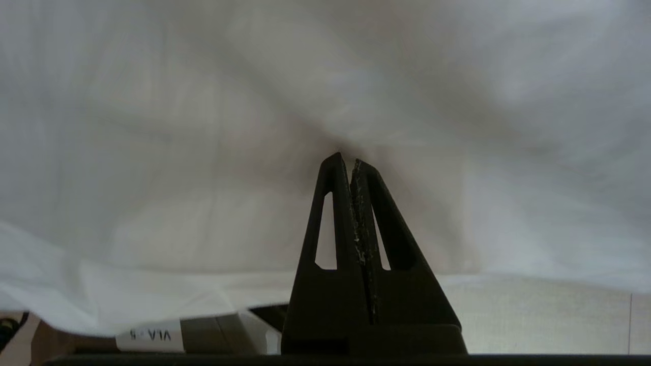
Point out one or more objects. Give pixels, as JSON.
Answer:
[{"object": "duvet", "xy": [203, 127]}]

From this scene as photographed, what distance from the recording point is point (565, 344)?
60.4 cm

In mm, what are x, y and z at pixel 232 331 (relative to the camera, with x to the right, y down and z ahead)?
(-126, 196, 438)

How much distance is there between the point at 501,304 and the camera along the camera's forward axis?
0.607 m

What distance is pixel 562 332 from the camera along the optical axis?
1.972 ft

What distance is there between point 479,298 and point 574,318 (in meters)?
0.170

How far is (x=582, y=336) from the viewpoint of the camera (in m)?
0.596

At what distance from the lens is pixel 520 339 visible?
61.4 cm

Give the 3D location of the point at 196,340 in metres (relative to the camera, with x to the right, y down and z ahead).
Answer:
(-0.178, 0.213, 0.446)

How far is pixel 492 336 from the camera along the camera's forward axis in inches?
24.39

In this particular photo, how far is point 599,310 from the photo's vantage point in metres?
0.584

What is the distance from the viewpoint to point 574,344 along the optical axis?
0.601m

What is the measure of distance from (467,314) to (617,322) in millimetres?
252
